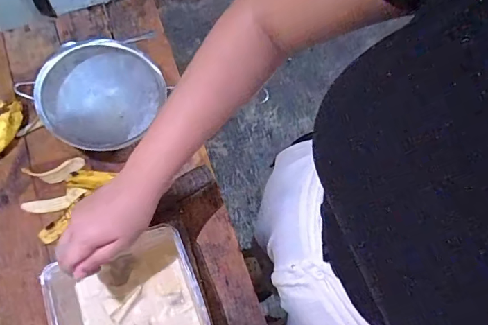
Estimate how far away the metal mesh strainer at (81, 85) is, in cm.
62.2
